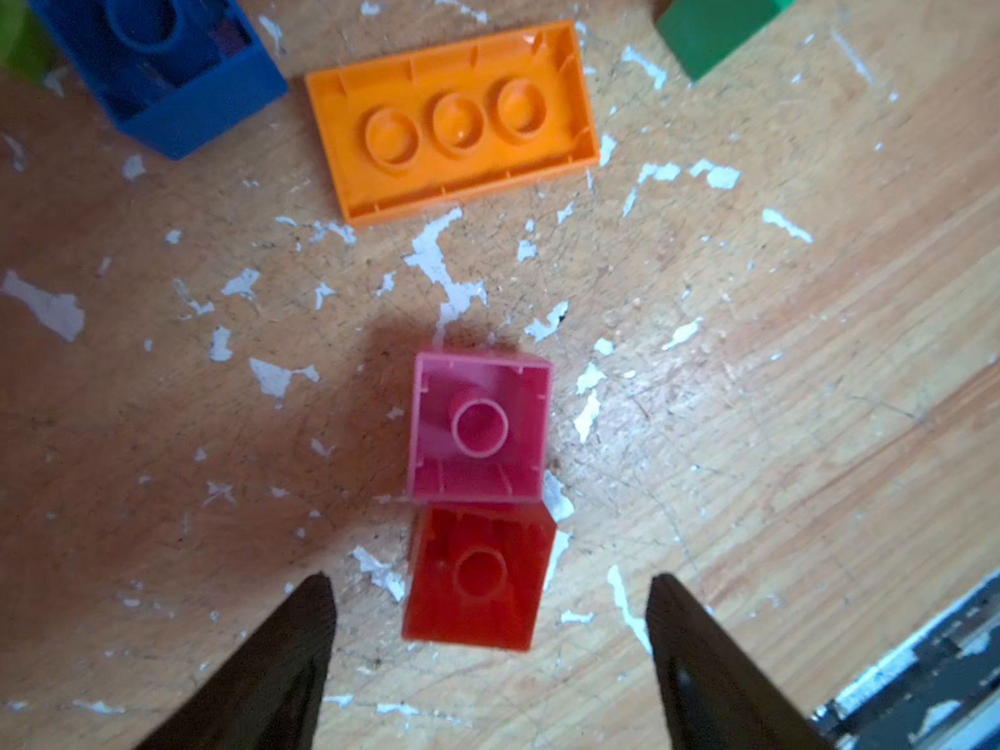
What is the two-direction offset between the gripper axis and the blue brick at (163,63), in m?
0.065 m to the left, 0.097 m up.

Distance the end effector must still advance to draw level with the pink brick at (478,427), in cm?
2.3 cm.

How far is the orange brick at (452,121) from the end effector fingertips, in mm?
103 mm.

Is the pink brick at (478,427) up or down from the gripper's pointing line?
Up.

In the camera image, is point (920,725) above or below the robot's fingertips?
Below.

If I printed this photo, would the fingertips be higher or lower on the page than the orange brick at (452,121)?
Lower.

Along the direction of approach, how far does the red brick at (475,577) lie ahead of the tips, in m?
0.011 m.

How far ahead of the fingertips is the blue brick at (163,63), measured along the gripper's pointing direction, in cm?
4.0 cm.

